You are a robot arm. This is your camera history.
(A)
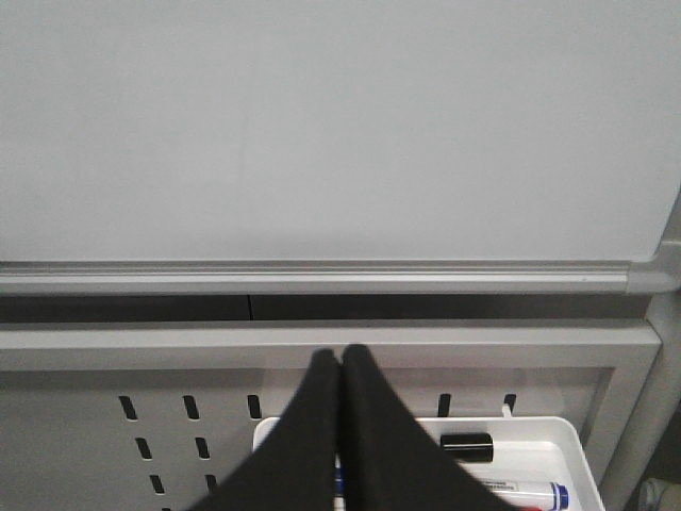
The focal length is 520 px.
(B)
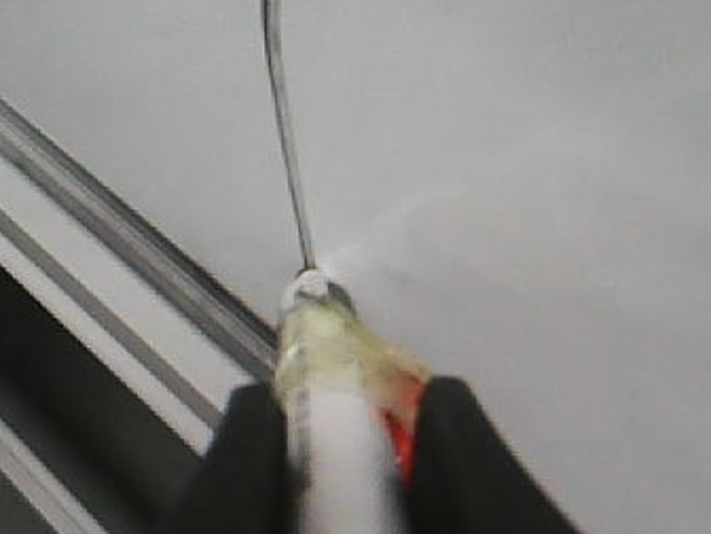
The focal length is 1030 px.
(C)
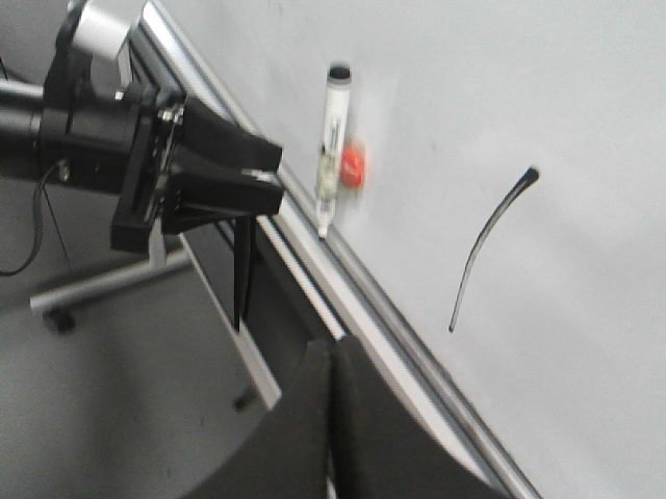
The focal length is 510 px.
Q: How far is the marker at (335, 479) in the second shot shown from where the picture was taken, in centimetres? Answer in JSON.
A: {"value_cm": 9.6}
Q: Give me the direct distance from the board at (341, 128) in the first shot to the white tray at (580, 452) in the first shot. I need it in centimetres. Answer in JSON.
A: {"value_cm": 28.1}
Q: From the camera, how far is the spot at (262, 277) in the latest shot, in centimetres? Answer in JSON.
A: {"value_cm": 66.5}
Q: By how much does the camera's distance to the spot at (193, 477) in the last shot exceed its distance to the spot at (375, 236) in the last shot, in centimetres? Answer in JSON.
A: {"value_cm": 73.5}
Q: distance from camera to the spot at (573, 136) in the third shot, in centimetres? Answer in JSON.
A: {"value_cm": 21.2}
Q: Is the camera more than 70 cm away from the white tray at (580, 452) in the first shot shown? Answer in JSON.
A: {"value": false}
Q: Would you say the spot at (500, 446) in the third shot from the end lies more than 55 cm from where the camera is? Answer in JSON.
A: {"value": false}
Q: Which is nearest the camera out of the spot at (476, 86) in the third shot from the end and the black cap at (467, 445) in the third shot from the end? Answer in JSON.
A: {"value": "spot at (476, 86) in the third shot from the end"}
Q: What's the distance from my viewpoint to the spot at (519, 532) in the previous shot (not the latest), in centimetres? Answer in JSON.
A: {"value_cm": 8.4}
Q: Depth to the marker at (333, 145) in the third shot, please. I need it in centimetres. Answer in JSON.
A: {"value_cm": 33.5}
